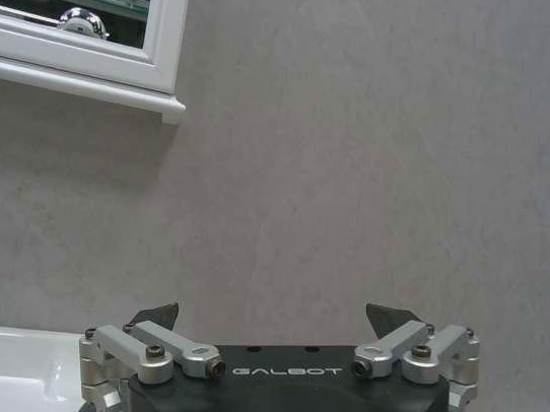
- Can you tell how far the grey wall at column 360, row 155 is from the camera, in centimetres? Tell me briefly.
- It's roughly 72.4 centimeters from the lens.
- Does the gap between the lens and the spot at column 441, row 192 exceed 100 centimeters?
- No
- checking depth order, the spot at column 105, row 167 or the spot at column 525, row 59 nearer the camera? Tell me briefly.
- The spot at column 105, row 167.
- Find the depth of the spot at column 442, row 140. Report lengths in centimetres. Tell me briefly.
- Roughly 76.6 centimeters from the viewpoint.
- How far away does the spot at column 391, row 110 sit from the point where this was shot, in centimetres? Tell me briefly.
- Roughly 73.3 centimeters from the viewpoint.
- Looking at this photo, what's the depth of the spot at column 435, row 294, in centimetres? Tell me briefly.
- Close to 78.3 centimeters.
